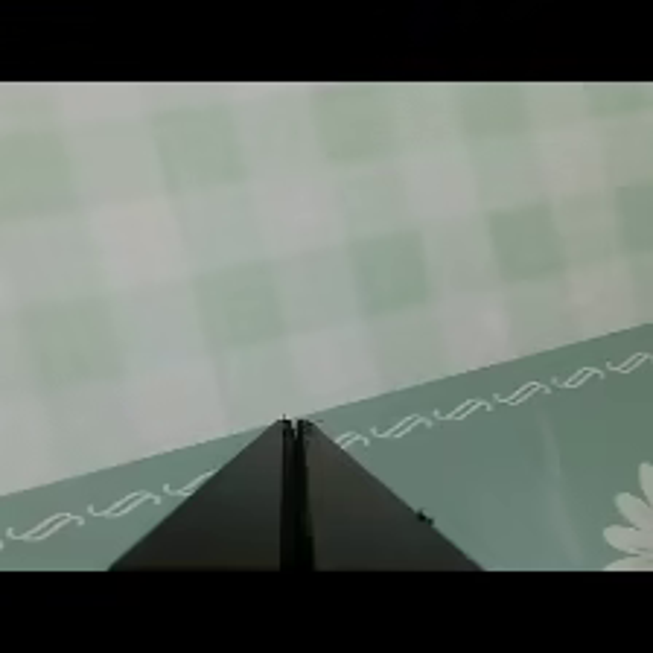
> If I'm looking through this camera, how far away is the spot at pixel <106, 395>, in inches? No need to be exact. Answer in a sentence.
Seen from the camera, the spot at pixel <106, 395> lies at a depth of 12 in.
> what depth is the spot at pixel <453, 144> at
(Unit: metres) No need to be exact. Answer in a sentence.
From the lens, the spot at pixel <453, 144> is about 0.36 m away.
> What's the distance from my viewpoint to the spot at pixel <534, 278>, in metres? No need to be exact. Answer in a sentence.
The spot at pixel <534, 278> sits 0.37 m from the camera.
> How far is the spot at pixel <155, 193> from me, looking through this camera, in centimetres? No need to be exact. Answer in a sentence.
In camera coordinates, the spot at pixel <155, 193> has a depth of 32 cm.
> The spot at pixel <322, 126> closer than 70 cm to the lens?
yes
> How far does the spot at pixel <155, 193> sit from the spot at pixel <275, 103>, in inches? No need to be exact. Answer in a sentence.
distance from the spot at pixel <275, 103> to the spot at pixel <155, 193> is roughly 3 in
